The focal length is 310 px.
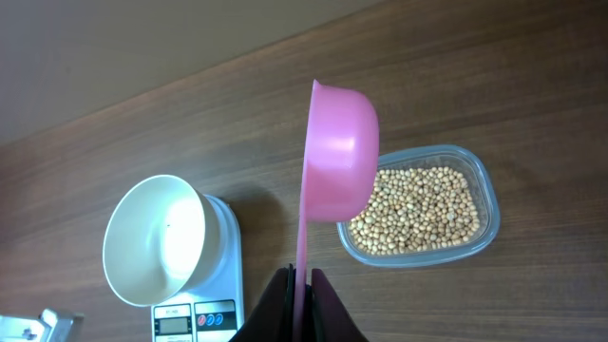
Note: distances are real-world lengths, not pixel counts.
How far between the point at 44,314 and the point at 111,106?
0.52 metres

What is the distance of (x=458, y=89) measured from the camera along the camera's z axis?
41.4 cm

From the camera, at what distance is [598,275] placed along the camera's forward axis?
30.7 cm

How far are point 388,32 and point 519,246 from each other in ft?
1.14

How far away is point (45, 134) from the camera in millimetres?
740

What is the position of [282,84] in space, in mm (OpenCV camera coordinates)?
(-31, -147, 524)

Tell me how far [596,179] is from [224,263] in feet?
1.49

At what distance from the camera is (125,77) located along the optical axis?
23.63 inches

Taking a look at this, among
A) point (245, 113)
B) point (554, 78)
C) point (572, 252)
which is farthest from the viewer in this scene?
point (245, 113)

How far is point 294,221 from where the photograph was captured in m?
0.44

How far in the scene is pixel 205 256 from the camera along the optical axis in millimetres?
373

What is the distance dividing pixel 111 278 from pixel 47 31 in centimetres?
40.1

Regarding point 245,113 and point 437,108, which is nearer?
point 437,108

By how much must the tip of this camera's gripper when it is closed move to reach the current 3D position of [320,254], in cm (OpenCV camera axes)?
(2.7, 7.8, 32.0)

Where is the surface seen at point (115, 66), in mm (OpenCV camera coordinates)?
(-346, -195, 570)

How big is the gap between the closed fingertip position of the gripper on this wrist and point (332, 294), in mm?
23

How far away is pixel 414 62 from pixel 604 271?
0.33 meters

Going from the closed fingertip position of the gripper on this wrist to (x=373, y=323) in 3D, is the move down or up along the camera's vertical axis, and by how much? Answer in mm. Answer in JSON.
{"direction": "down", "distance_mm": 148}

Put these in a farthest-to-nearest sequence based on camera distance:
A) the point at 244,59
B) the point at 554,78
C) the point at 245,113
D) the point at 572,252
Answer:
the point at 244,59, the point at 245,113, the point at 554,78, the point at 572,252

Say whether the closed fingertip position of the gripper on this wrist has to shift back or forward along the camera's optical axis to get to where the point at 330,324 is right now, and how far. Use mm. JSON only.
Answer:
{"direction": "back", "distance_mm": 34}

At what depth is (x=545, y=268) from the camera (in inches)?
12.75

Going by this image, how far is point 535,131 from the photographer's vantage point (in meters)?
0.37

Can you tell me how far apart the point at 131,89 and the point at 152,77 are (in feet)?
0.22

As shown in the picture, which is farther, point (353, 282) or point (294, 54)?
point (294, 54)

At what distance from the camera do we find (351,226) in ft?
1.13

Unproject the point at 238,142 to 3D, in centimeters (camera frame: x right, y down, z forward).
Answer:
(-10.4, -4.8, 52.0)
